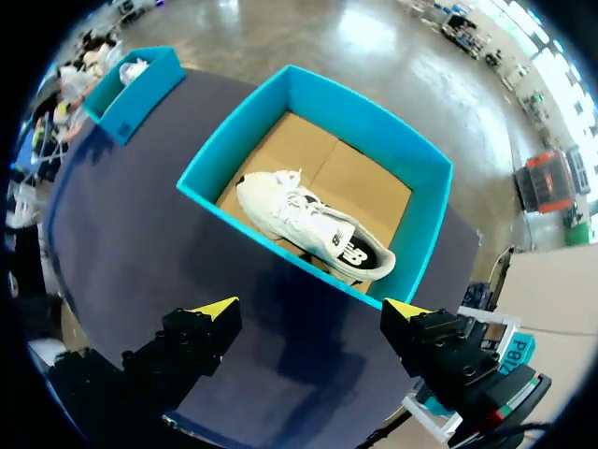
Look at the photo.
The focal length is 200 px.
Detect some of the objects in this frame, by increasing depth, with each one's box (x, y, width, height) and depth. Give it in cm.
1. white sneaker: [236, 170, 159, 114], 29.5 cm
2. large teal box: [178, 65, 274, 244], 33.5 cm
3. brown cardboard sheet: [217, 113, 194, 134], 40.0 cm

